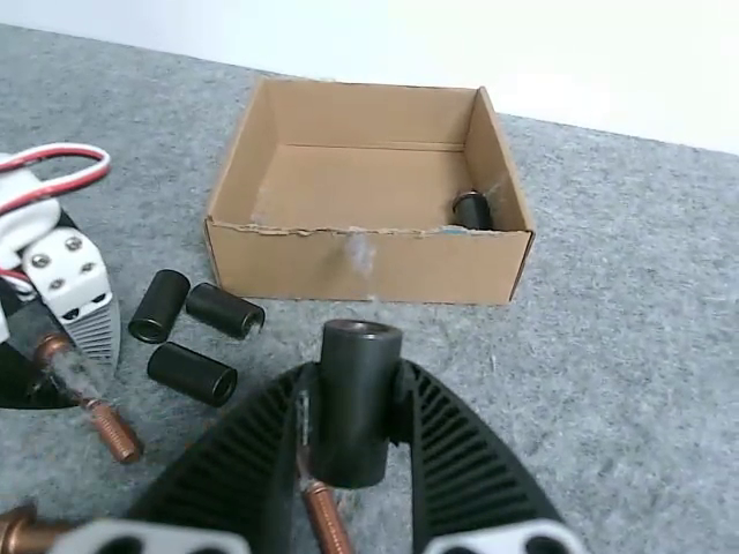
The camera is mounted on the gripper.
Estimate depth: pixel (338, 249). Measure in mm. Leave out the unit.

242

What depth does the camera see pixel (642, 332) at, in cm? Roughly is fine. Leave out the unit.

27

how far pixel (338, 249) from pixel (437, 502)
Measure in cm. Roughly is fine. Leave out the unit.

17

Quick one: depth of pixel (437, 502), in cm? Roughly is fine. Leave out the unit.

8

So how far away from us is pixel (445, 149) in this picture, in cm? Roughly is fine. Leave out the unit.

38

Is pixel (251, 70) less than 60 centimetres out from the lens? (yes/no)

Yes

